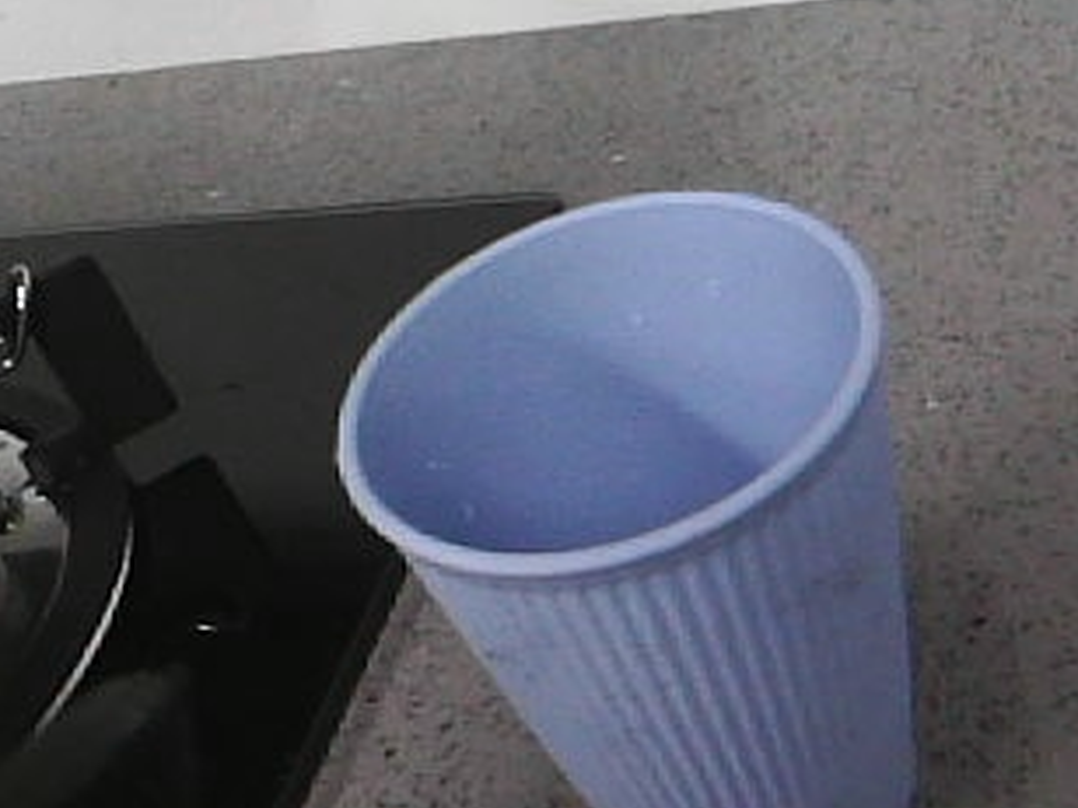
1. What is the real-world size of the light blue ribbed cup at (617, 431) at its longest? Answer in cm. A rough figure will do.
Taking its longest dimension, the light blue ribbed cup at (617, 431) measures about 11 centimetres.
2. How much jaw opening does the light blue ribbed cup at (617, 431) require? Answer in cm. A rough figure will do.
The real width of the light blue ribbed cup at (617, 431) is roughly 7 centimetres.
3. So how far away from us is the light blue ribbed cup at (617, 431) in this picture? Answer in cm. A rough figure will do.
From the look of it, the light blue ribbed cup at (617, 431) is 30 centimetres from the camera.
